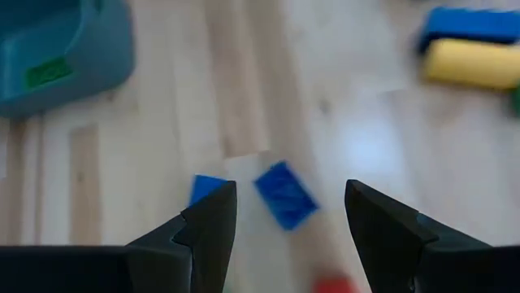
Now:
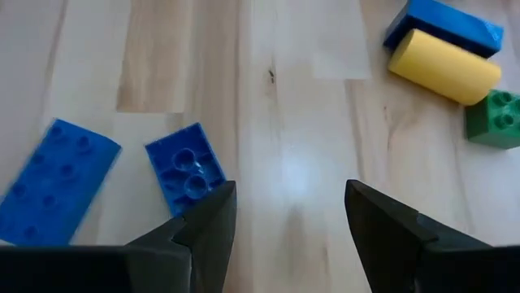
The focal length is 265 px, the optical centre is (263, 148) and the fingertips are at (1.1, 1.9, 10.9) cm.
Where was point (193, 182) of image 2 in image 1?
[292, 205]
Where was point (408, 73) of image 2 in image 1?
[441, 75]
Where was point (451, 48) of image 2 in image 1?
[477, 47]
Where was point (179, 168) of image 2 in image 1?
[280, 195]
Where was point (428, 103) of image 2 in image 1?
[466, 95]
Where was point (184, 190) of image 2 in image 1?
[287, 213]
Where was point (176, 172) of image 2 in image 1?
[279, 199]
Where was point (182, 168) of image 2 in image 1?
[282, 196]
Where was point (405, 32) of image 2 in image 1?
[431, 40]
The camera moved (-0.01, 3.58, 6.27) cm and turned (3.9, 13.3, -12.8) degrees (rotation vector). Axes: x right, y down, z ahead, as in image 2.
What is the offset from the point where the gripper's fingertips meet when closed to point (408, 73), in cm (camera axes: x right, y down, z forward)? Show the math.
Match in image 1: (441, 75)
Lens distortion: small
Corrected for the turn = (441, 75) rotated by (-3.9, -13.3, 12.8) degrees = (369, 131)
Parallax in y = 131 - 73 = 58 px
Pixels from centre = 131 - 148 = -17 px
Depth = (focal length × move down - pixels from centre × move ahead) / parallax = (265 × 3.58 - (-17) × 6.27) / 58 = (948.7 - (-106.59)) / 58 = 1055.29 / 58 = 18.2 cm
Right of the camera ≈ 10.1 cm
Down from the camera ≈ -5.2 cm
Offset = (right, down, depth) - fingertips = (10.1, -5.2, 18.2) - (1.1, 1.9, 10.9) = (9.0, -7.1, 7.3) cm
Between the fingers? no
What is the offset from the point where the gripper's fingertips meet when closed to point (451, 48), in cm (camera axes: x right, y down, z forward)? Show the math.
Match in image 1: (477, 47)
Lens distortion: small
Corrected for the turn = (477, 47) rotated by (-3.9, -13.3, 12.8) degrees = (400, 115)
Parallax in y = 115 - 48 = 67 px
Pixels from centre = 115 - 148 = -33 px
Depth = (focal length × move down - pixels from centre × move ahead) / parallax = (265 × 3.58 - (-33) × 6.27) / 67 = (948.7 - (-206.91)) / 67 = 1155.61 / 67 = 17.2 cm
Right of the camera ≈ 12.4 cm
Down from the camera ≈ -6.6 cm
Offset = (right, down, depth) - fingertips = (12.4, -6.6, 17.2) - (1.1, 1.9, 10.9) = (11.3, -8.5, 6.3) cm
Between the fingers? no
